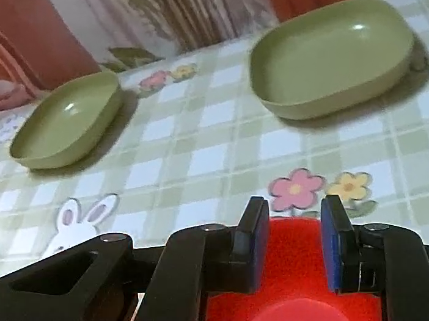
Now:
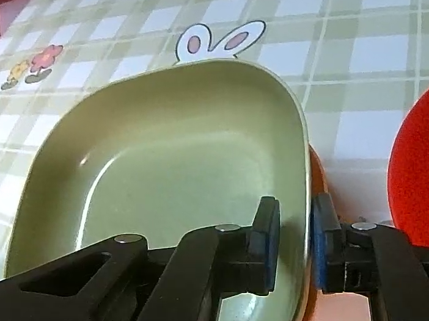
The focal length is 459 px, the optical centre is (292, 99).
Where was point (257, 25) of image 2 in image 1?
[112, 198]
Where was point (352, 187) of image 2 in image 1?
out of view
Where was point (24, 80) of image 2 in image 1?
out of view
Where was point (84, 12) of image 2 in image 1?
out of view
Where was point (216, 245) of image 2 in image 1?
on the gripper
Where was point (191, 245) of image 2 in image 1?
on the gripper
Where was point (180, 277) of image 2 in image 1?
on the gripper
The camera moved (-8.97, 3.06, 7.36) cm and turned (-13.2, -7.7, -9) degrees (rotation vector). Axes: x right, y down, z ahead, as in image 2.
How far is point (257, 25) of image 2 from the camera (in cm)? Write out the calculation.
Match in image 1: (112, 198)
Lens distortion: too large to triangulate
Depth by eye: about 34.6 cm
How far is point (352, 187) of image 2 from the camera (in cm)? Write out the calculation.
Match in image 1: out of view, so can't triangulate
Depth by eye: about 23.0 cm
